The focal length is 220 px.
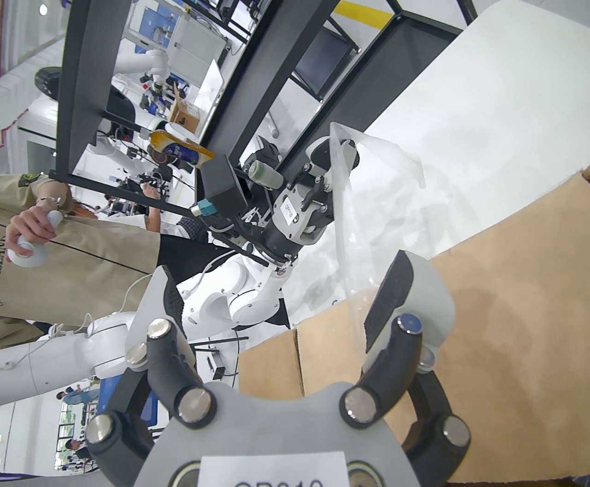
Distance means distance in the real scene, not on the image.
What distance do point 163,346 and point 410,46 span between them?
90.2cm

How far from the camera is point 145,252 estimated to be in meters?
0.676

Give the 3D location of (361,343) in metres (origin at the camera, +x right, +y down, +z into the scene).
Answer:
(0.051, 0.079, 0.170)

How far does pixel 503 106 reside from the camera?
10.18 inches

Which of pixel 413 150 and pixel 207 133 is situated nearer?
pixel 413 150

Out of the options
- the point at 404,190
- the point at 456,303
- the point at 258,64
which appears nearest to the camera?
the point at 456,303

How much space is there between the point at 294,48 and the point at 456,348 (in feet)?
1.713

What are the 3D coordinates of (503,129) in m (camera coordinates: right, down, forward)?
(0.258, -0.138, 0.256)

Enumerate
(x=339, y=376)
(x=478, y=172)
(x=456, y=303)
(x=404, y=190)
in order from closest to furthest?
(x=456, y=303) → (x=339, y=376) → (x=478, y=172) → (x=404, y=190)

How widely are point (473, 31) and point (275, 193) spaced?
79.8 cm

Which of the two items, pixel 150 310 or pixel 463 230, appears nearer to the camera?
pixel 150 310

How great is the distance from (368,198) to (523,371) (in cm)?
32.4

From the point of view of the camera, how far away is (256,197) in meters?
1.209

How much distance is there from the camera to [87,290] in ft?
1.883

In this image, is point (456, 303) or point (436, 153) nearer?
point (456, 303)

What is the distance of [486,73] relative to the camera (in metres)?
0.278

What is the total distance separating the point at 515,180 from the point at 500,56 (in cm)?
18.4

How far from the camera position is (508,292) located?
0.362 feet

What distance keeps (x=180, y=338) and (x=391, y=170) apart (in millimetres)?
383

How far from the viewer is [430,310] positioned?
76 millimetres

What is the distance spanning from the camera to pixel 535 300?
0.101 meters

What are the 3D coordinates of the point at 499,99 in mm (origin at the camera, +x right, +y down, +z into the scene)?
(265, -182, 263)

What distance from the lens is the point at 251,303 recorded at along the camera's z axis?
0.309 m
